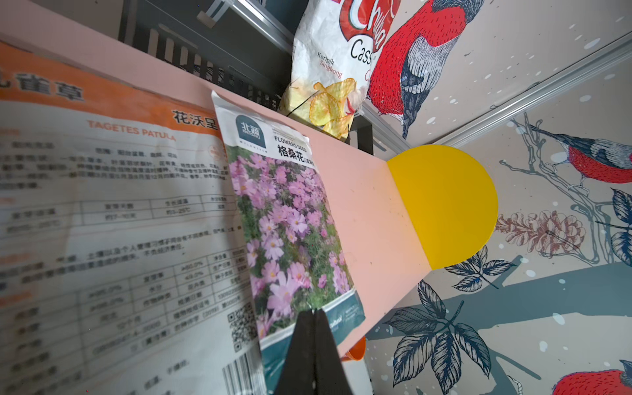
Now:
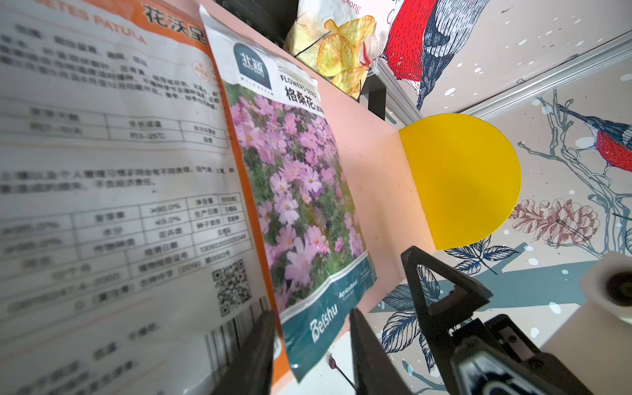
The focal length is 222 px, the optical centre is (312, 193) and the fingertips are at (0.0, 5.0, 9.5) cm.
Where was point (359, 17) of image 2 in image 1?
[341, 80]
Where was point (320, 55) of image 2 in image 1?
[311, 109]
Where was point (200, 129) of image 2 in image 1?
[215, 199]
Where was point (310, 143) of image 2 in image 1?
[298, 190]
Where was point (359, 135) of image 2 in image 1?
[348, 173]
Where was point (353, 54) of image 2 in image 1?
[339, 107]
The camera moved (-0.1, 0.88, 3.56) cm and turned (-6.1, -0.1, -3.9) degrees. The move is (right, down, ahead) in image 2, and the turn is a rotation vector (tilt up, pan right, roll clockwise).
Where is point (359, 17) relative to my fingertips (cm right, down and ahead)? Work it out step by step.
Same point in image 1: (341, 80)
Lens distortion: small
With the camera's turn undone = (341, 80) rotated by (6.1, 0.1, 3.9) degrees = (352, 51)
Shift in y = 51 - 17 = 34 px
Pixels from centre = 51 - 193 = -142 px
Depth = (focal length · move down - pixels from centre · move ahead) / shift = (222 · 0.88 - (-142) · 3.56) / 34 = (195.36 - (-505.52)) / 34 = 700.88 / 34 = 20.6 cm
Right of the camera ≈ 4.4 cm
Down from the camera ≈ -15.3 cm
Offset = (right, down, depth) - fingertips = (4.4, -15.3, 20.6) - (0.0, 5.0, 9.5) = (4.4, -20.3, 11.1) cm
Between the fingers? no
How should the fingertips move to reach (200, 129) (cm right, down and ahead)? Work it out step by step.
Same point in image 1: (215, 199)
Lens distortion: small, but non-square pixels can throw off triangulation
Estimated depth ≈ 9.3 cm
Right of the camera ≈ -4.7 cm
Down from the camera ≈ -2.5 cm
Offset = (right, down, depth) - fingertips = (-4.7, -2.5, 9.3) - (0.0, 5.0, 9.5) = (-4.7, -7.5, -0.2) cm
Between the fingers? no
